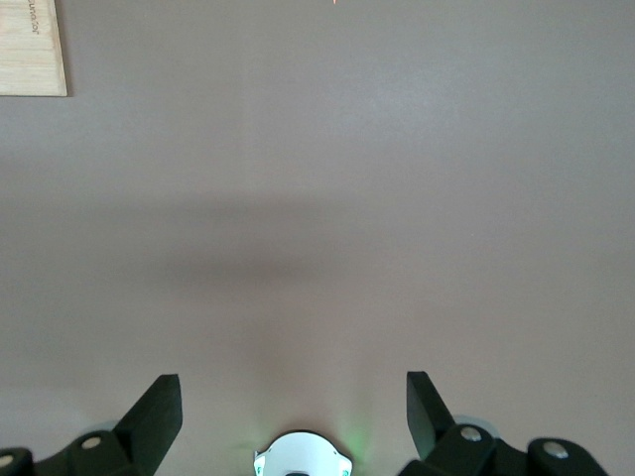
**Question:** Do you think the spot at pixel (559,441) or the spot at pixel (556,135) is closer to the camera?
**Answer:** The spot at pixel (559,441).

**Question:** how far away is the spot at pixel (370,342) from the spot at pixel (547,334)
**Answer:** 30.7cm.

**Question:** Looking at this photo, is the spot at pixel (439,94) farther from the camera than the spot at pixel (547,334)? Yes or no?
**Answer:** No.

**Question:** What distance separates the spot at pixel (374,160) from the camera?
**Answer:** 60.3cm.

